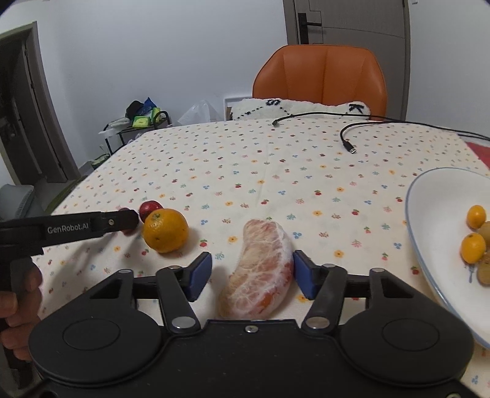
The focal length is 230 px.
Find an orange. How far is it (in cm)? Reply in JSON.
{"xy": [165, 228], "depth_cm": 17.2}
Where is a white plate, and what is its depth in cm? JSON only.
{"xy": [441, 195], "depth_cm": 16.6}
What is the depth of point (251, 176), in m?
0.269
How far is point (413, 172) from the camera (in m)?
0.241
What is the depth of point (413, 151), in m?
0.277
